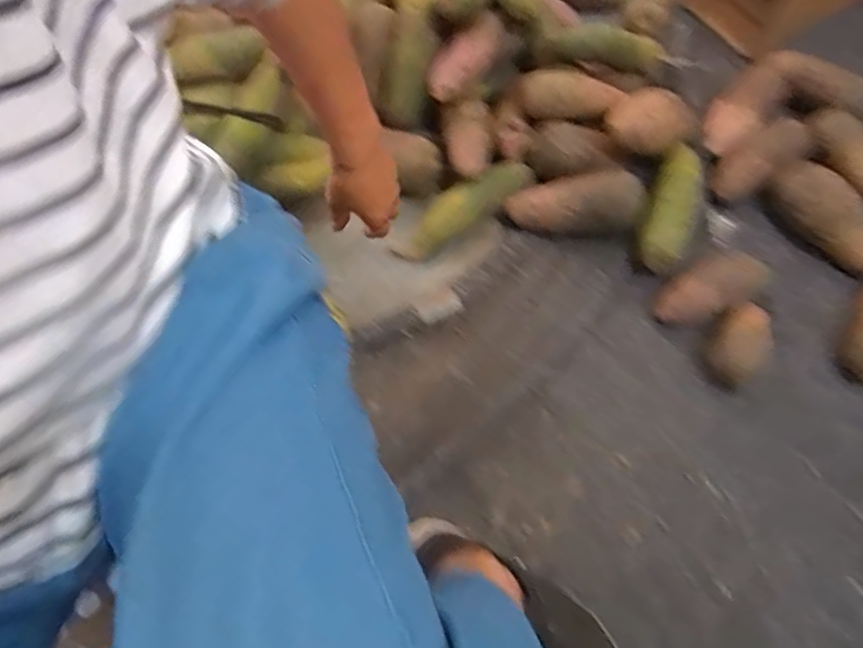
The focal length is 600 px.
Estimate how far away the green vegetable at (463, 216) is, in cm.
77.5
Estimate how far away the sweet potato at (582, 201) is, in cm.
75.1
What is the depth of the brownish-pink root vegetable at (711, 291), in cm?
72.5
